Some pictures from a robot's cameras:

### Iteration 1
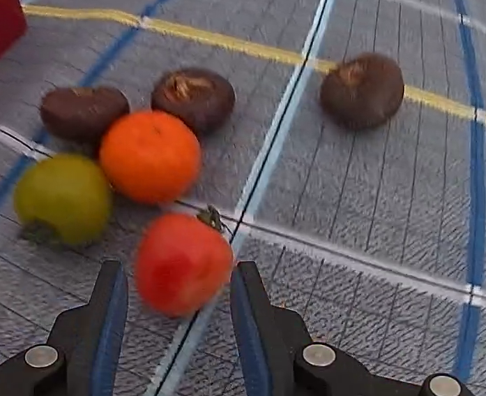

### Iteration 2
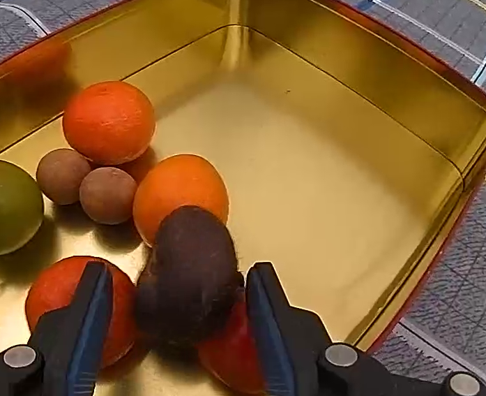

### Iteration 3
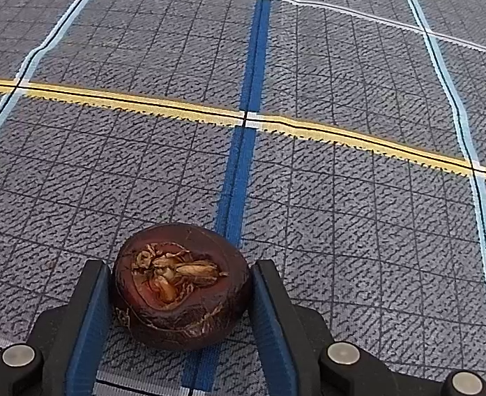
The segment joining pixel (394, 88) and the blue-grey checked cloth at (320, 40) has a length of 4.7 cm.
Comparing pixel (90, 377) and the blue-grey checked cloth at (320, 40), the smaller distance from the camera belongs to pixel (90, 377).
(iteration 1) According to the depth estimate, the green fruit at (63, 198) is 13.8 cm from the camera.
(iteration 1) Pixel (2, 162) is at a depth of 17.8 cm.
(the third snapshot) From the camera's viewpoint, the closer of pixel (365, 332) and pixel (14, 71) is pixel (365, 332).
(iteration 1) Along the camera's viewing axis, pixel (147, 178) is 15.3 cm out.
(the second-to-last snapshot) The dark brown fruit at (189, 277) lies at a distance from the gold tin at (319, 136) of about 12.7 cm.
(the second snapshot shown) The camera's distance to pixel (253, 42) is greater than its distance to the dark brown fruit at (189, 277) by 14.2 cm.
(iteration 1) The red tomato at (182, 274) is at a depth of 13.2 cm.
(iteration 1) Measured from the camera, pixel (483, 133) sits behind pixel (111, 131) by 5.1 cm.
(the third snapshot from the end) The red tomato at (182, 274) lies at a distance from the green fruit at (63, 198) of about 4.9 cm.
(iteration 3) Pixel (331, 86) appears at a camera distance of 18.9 cm.
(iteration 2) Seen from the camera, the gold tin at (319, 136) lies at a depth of 21.3 cm.
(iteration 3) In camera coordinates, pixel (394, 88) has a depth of 19.4 cm.
